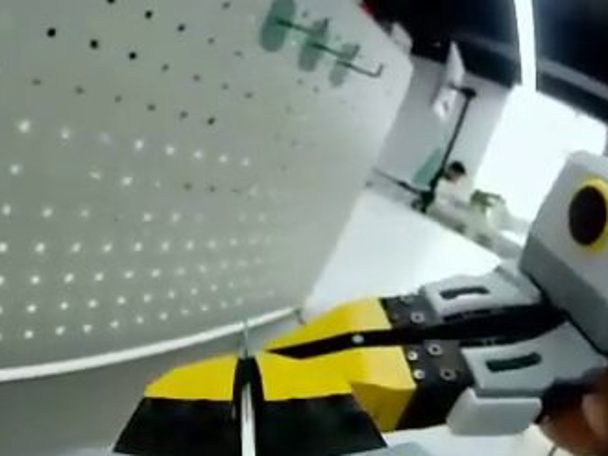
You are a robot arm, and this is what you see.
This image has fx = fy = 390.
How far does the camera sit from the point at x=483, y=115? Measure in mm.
The camera is 4615 millimeters from the point at x=483, y=115.
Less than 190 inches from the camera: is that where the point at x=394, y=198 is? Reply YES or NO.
YES
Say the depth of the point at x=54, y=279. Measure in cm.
22.3 centimeters or so.
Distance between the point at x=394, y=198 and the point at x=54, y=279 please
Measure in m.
About 1.965 meters.
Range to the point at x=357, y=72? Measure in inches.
It's roughly 14.6 inches from the lens.
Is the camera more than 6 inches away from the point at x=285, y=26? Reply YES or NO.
YES
